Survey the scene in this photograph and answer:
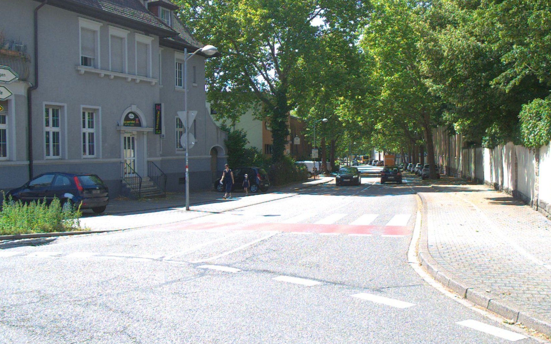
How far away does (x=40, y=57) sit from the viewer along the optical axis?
22.2m

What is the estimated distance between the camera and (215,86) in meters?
41.7

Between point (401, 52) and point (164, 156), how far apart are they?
21776mm

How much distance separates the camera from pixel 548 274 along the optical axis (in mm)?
7021

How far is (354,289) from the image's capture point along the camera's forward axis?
6.61 meters

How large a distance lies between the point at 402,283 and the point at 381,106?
3671 cm

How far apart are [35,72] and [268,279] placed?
18318 mm

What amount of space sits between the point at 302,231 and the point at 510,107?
1287cm

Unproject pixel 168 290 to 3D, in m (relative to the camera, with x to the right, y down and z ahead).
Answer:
(-1.36, 1.44, 6.86)

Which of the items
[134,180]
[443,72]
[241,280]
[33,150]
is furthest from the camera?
[134,180]

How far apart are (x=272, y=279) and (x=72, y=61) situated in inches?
774

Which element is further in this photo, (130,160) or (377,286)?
(130,160)

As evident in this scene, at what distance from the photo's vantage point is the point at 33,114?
865 inches

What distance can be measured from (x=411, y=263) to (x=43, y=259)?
644 cm

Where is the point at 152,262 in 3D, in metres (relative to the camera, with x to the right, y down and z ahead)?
(-2.05, 1.44, 8.97)

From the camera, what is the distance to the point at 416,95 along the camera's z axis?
42.3m

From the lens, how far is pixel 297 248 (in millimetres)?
10132

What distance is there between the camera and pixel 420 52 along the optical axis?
20.4m

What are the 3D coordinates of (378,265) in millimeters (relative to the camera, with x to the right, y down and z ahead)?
(1594, 1379, 8233)

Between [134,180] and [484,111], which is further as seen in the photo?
[134,180]

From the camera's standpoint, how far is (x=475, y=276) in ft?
22.7

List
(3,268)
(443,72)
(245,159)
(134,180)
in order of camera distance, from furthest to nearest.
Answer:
1. (245,159)
2. (134,180)
3. (443,72)
4. (3,268)

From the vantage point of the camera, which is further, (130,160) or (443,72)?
(130,160)
